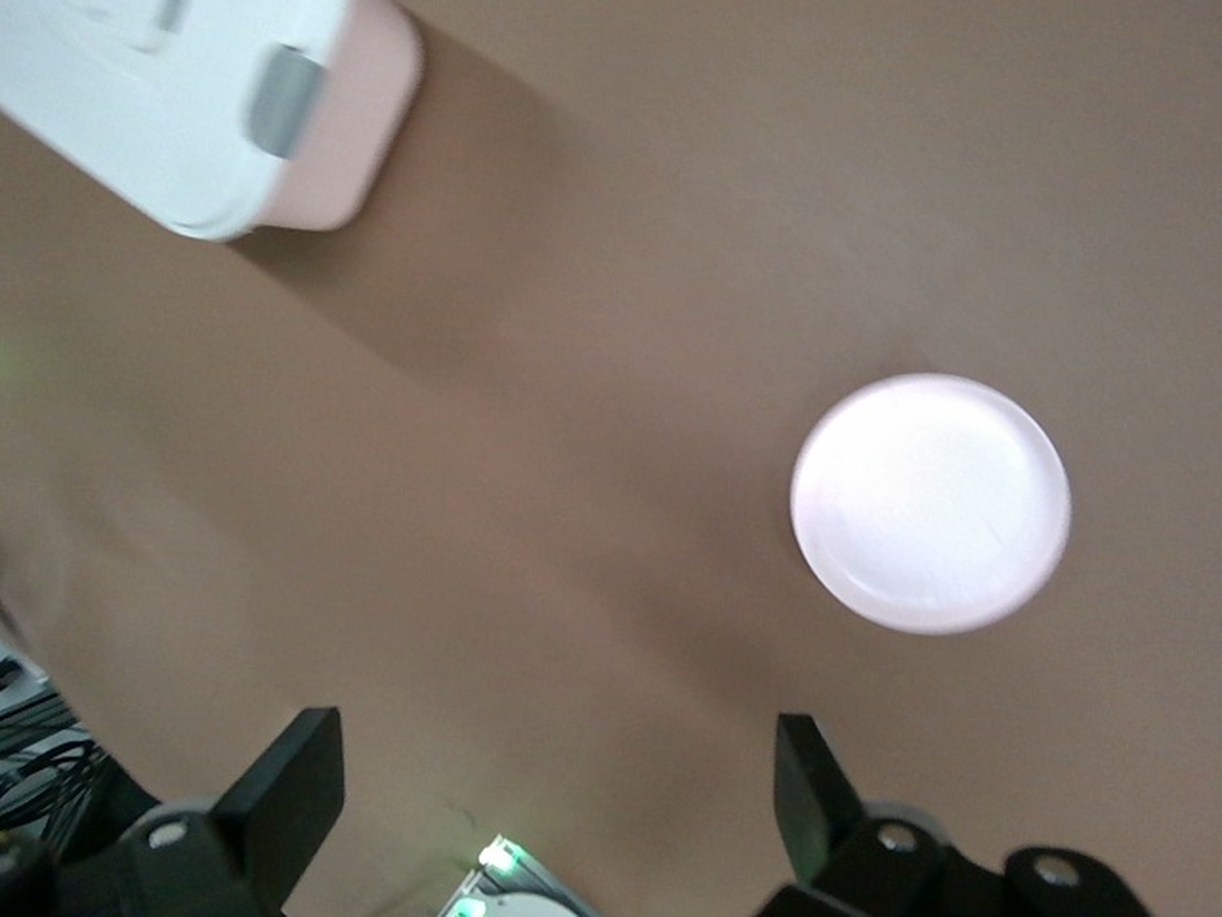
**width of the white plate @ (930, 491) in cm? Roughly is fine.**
19 centimetres

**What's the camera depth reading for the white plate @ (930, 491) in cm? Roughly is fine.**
54 centimetres

